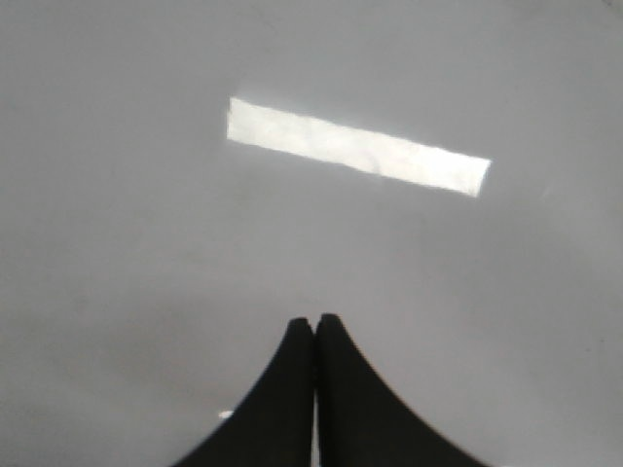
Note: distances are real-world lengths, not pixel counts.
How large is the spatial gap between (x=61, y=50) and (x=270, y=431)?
0.22 m

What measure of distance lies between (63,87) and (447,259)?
190 mm

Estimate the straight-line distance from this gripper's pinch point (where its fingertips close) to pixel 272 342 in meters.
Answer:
0.09

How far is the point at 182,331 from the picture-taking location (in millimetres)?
196

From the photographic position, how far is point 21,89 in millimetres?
213

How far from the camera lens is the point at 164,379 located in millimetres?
193

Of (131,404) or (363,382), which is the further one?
(131,404)

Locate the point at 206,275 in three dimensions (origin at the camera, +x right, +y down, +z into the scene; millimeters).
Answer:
(-46, 22, 201)

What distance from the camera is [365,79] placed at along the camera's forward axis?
0.24 meters

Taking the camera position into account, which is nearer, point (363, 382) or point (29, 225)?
point (363, 382)

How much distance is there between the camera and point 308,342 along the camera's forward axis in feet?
0.32

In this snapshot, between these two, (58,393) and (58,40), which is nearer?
(58,393)

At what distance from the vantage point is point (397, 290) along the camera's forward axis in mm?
213

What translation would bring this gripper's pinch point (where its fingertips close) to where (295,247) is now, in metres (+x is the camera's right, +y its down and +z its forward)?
(-0.010, -0.021, 0.093)

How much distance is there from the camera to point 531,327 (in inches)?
8.54

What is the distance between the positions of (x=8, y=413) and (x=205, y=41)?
180mm

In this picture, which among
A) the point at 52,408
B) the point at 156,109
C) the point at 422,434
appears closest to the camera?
the point at 422,434

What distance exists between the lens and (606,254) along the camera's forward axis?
0.23 m

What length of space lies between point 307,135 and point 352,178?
29mm

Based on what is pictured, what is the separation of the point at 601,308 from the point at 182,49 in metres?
0.23

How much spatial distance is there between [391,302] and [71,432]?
138 mm

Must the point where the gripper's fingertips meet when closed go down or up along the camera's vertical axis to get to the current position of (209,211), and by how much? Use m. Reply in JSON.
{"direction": "up", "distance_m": 0.037}

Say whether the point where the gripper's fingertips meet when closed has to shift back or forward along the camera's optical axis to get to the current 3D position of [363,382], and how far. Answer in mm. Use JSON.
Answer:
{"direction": "back", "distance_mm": 34}

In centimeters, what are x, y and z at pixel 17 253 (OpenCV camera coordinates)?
(-12.0, 1.2, 19.3)

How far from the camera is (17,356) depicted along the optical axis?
7.42 inches

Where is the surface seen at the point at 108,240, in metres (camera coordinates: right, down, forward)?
(-0.085, 0.007, 0.197)

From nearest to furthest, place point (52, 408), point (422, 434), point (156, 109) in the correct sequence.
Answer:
point (422, 434), point (52, 408), point (156, 109)
